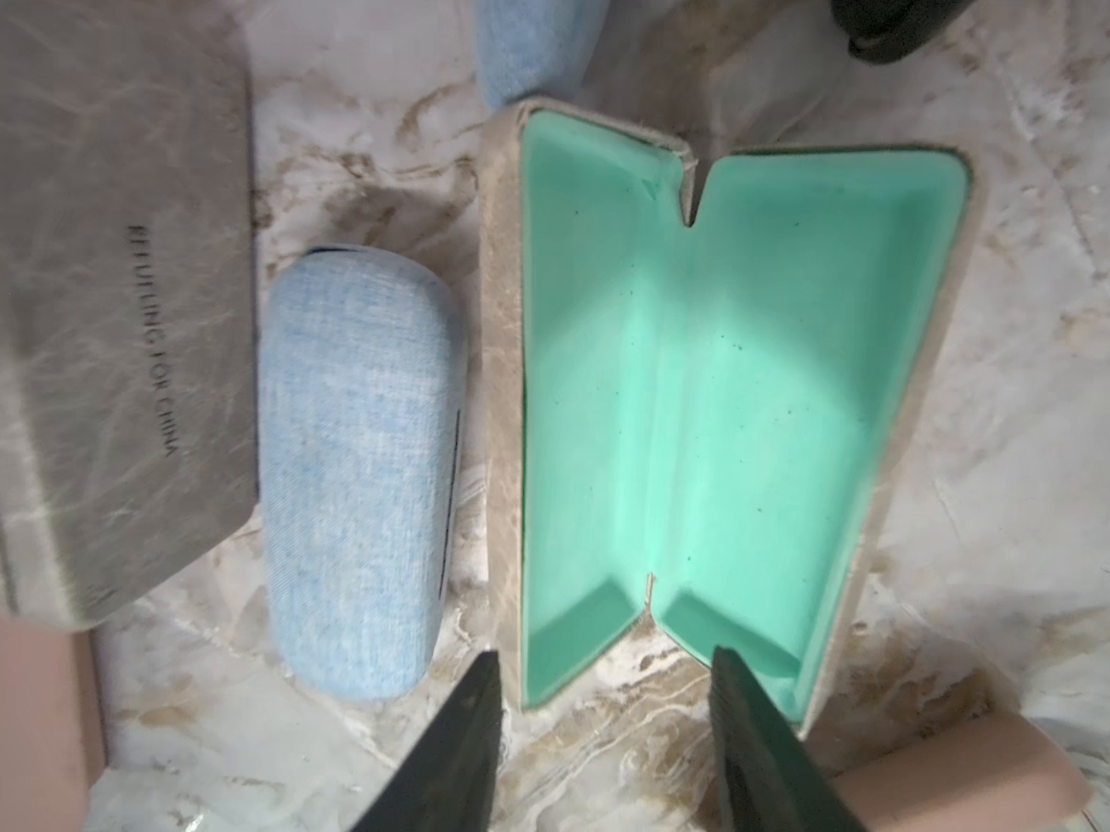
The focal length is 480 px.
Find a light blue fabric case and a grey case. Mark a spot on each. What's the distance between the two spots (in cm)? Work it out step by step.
Light blue fabric case: at (361, 333), depth ≈ 13.6 cm
Grey case: at (98, 371), depth ≈ 12.1 cm
Difference in the image plane ≈ 6.1 cm
Depth difference = 13.6 - 12.1 = 1.5 cm
Total distance = √(difference in the image plane² + depth difference²) = √(6.1² + 1.5²) = 6.3 cm
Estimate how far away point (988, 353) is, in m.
0.163
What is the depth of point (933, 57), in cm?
13.8
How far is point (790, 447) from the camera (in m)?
0.134
